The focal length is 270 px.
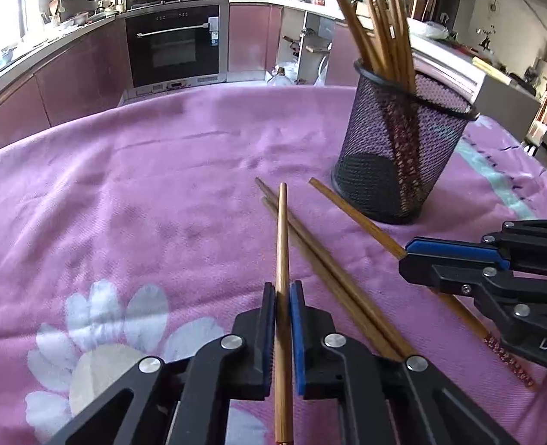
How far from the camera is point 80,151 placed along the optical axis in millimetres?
205

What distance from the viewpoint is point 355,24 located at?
0.118 meters

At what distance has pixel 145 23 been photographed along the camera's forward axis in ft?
4.647

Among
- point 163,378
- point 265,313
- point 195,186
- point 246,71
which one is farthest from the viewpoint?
point 246,71

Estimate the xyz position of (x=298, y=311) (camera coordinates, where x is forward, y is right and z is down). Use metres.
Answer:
(0.094, 0.009, 0.033)

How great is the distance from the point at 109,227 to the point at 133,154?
0.082 meters

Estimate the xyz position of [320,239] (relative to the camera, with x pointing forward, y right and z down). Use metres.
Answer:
(0.165, 0.029, 0.010)

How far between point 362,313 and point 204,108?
241 millimetres

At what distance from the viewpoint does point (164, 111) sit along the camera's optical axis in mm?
247

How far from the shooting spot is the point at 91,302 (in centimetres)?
12.1

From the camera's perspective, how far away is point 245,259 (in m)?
0.152

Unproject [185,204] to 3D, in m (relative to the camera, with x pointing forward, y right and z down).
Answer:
(0.175, -0.060, -0.013)

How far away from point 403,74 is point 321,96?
0.470 ft

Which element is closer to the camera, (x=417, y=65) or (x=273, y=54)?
(x=417, y=65)

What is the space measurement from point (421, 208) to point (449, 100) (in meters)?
0.086

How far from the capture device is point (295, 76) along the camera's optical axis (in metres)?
1.588

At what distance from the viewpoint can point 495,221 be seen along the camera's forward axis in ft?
0.625

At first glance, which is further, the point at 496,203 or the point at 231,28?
the point at 231,28

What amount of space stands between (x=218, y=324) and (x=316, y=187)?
121 millimetres

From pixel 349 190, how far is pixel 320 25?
1554 mm

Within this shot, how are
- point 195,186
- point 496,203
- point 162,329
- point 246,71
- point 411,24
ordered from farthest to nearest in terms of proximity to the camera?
1. point 246,71
2. point 411,24
3. point 496,203
4. point 195,186
5. point 162,329

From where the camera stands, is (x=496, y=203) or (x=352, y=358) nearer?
(x=352, y=358)

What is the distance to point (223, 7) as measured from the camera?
1.524 metres
